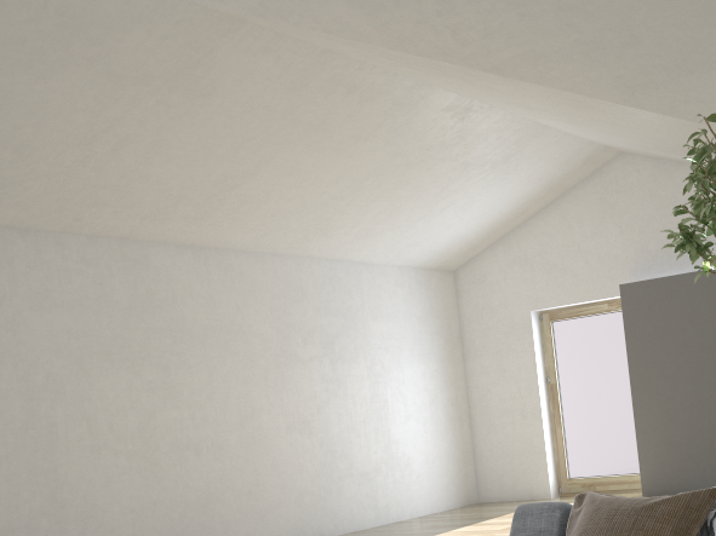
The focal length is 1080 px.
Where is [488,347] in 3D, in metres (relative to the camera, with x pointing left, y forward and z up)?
(-1.52, 12.47, -0.92)

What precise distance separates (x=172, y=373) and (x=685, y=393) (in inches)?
198

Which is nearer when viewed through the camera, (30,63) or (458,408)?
(30,63)

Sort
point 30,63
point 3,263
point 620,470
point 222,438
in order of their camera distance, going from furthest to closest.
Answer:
1. point 620,470
2. point 222,438
3. point 3,263
4. point 30,63

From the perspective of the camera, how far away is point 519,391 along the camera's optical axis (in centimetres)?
1217

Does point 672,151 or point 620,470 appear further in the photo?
point 620,470

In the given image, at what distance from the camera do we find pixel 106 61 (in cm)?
712

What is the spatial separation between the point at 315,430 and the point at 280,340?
95 cm

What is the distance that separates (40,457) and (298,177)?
10.1 ft

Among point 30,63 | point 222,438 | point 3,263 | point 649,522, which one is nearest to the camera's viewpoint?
point 649,522

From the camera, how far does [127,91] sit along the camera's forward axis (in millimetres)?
7468

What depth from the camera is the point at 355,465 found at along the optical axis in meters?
10.9

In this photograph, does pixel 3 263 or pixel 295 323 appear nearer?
pixel 3 263

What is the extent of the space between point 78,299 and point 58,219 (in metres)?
0.63

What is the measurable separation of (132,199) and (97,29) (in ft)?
6.75

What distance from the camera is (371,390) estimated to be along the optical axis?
37.0 ft

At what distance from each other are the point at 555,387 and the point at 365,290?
2504 mm

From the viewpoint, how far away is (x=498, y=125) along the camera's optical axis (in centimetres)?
987

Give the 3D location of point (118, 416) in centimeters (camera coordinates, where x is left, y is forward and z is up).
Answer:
(189, 880, -120)

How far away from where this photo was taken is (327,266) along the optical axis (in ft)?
36.4

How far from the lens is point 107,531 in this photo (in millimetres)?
8504

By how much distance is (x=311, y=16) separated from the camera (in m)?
6.81

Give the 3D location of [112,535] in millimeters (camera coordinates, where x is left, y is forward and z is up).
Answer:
(1910, 8534, -2094)
